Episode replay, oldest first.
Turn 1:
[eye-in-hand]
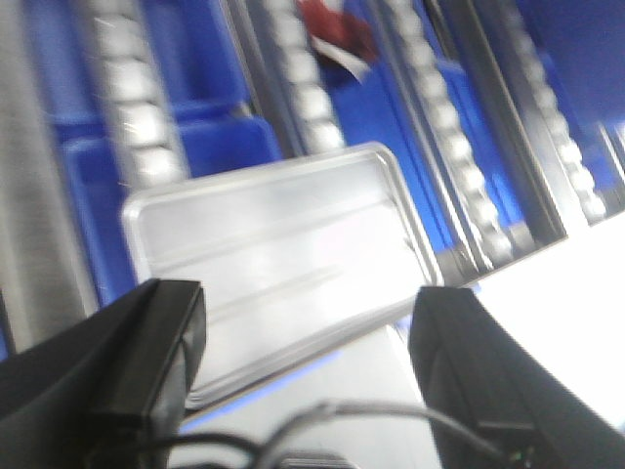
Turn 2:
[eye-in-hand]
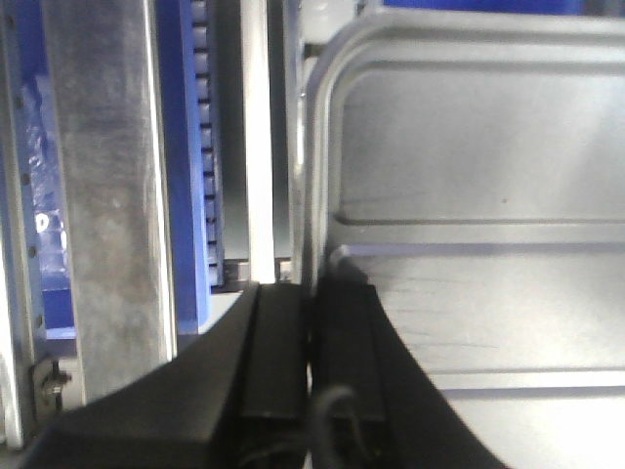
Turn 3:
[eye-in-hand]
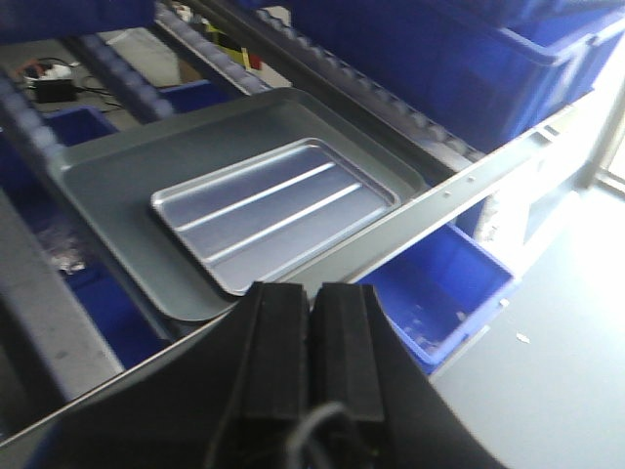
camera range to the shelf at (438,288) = 114.8 cm.
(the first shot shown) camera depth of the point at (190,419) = 28.2 cm.
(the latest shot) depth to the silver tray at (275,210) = 48.7 cm.
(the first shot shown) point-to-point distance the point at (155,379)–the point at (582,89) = 61.5 cm.
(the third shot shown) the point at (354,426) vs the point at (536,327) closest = The point at (354,426).
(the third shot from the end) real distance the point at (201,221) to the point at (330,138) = 16.9 cm.
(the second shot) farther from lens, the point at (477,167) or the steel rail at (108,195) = The steel rail at (108,195).
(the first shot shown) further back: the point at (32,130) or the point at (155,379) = The point at (32,130).
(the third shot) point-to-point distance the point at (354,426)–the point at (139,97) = 65.8 cm.
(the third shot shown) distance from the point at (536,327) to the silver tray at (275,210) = 121.5 cm.
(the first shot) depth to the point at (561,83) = 57.5 cm.
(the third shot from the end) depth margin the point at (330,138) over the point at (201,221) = 12.3 cm.
